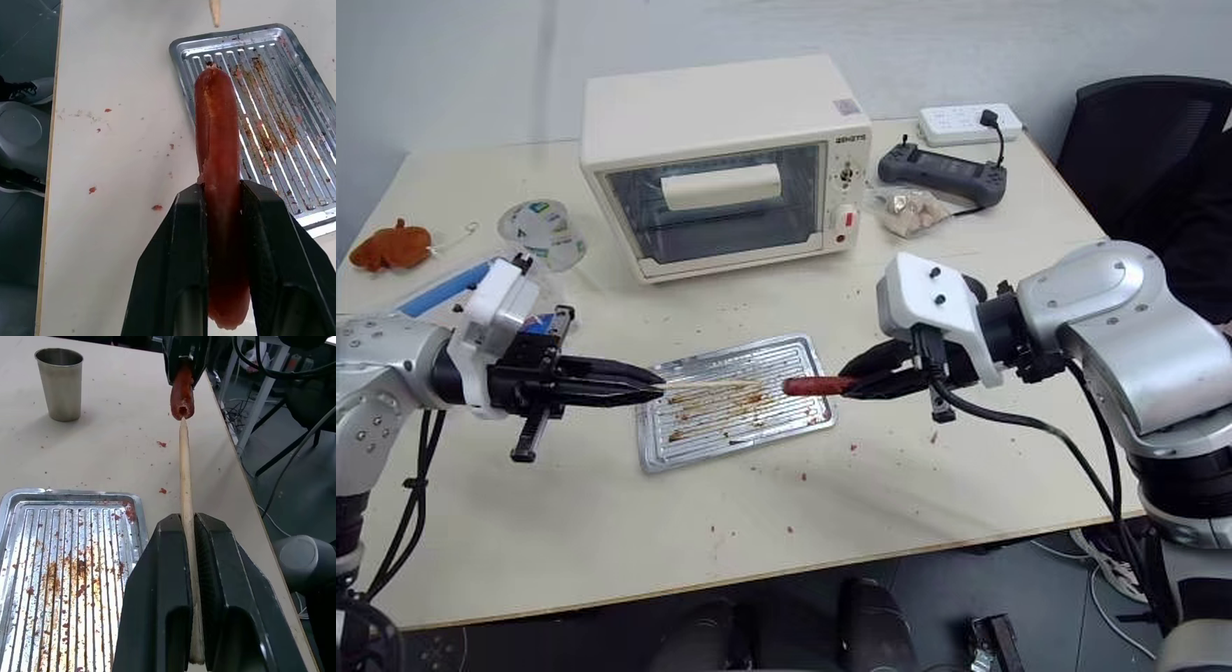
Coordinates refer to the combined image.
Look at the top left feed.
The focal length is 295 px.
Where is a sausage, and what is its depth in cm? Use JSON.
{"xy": [219, 212], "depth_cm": 8.7}
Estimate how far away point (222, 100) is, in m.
0.104
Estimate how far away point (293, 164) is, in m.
0.256
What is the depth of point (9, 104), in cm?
39.5
